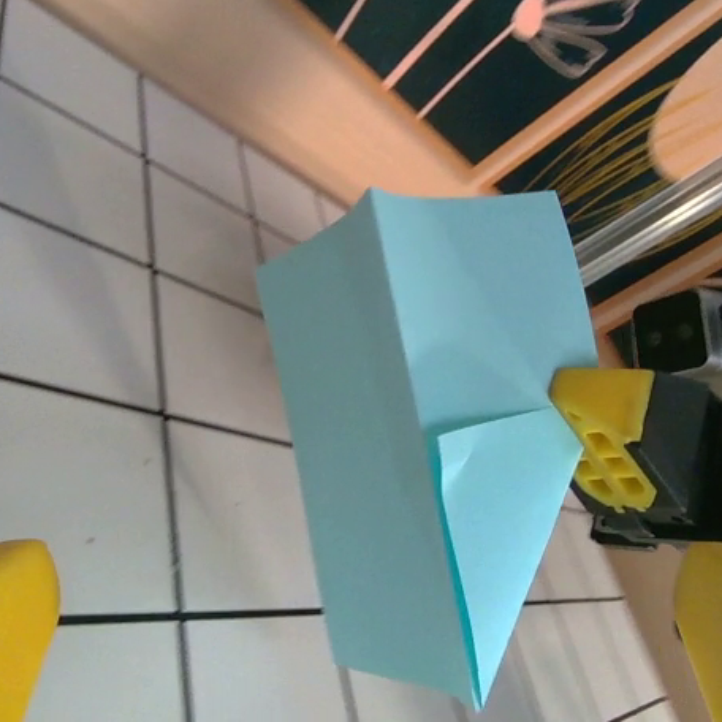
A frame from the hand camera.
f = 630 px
Input: How much does the wrist need to advance for the fingertips to be even with the paper located at [426, 319]?
Output: 15.3 centimeters
Input: Quick one: is the paper located at [426, 319] leftward of the tool tip? (Y/N)
Output: N
